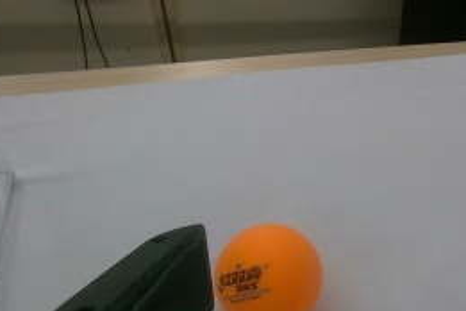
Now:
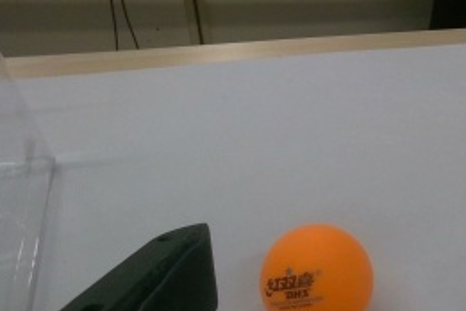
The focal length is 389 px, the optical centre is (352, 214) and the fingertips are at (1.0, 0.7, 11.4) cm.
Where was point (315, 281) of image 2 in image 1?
[262, 274]
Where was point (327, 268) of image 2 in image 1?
[275, 263]
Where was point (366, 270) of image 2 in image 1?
[315, 265]
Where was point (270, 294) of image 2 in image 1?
[222, 288]
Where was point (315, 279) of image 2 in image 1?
[262, 272]
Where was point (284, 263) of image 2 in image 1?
[235, 259]
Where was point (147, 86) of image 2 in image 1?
[112, 103]
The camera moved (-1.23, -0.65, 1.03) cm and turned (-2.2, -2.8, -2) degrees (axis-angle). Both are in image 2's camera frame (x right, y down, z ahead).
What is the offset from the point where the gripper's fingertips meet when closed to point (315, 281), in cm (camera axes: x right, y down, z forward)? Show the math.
Match in image 1: (262, 274)
Lens distortion: small
Without the rotation = (262, 274) rotated by (2.2, 2.8, 2) degrees = (280, 255)
Disparity in x = 280 - 315 = -35 px
Pixels from centre = 280 - 352 = -72 px
Depth = (focal length * move right - pixels from centre * move ahead) / disparity = (389 * (-1.23) - (-72) * 1.03) / (-35) = (-478.47 - (-74.16)) / (-35) = -404.31 / (-35) = 11.6 cm
Right of the camera = (x - centre x) * depth / focal length = (315 - 352) * 11.6 / 389 = -1.1 cm
Down from the camera = (y - centre y) * depth / focal length = (281 - 214) * 11.6 / 389 = 2.0 cm
Offset = (right, down, depth) - fingertips = (-1.1, 2.0, 11.6) - (1.0, 0.7, 11.4) = (-2.1, 1.3, 0.2) cm
Would the fingertips close on that exact spot? maybe
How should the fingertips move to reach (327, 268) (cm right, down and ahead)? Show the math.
Match in image 1: (275, 263)
Lens distortion: small
Without the rotation = (275, 263) rotated by (2.2, 2.8, 2) degrees = (293, 245)
Disparity in x = 293 - 327 = -34 px
Pixels from centre = 293 - 352 = -59 px
Depth = (focal length * move right - pixels from centre * move ahead) / disparity = (389 * (-1.23) - (-59) * 1.03) / (-34) = (-478.47 - (-60.77)) / (-34) = -417.7 / (-34) = 12.3 cm
Right of the camera = (x - centre x) * depth / focal length = (327 - 352) * 12.3 / 389 = -0.8 cm
Down from the camera = (y - centre y) * depth / focal length = (268 - 214) * 12.3 / 389 = 1.7 cm
Offset = (right, down, depth) - fingertips = (-0.8, 1.7, 12.3) - (1.0, 0.7, 11.4) = (-1.8, 1.0, 0.9) cm
Would the fingertips close on that exact spot? maybe
